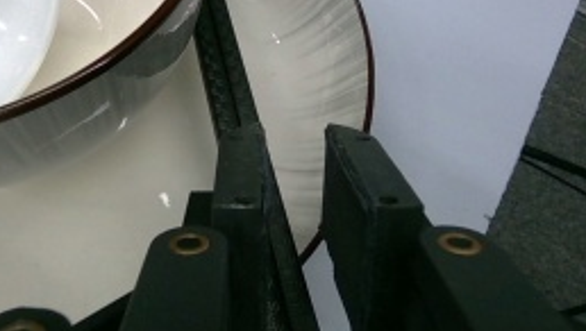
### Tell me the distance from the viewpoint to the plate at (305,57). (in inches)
6.2 inches

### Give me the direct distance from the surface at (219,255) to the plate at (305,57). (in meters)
0.102 meters

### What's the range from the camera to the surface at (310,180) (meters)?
0.139 meters

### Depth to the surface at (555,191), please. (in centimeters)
88.5 centimeters

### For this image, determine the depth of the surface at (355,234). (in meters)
0.083 meters

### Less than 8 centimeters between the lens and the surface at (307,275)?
No

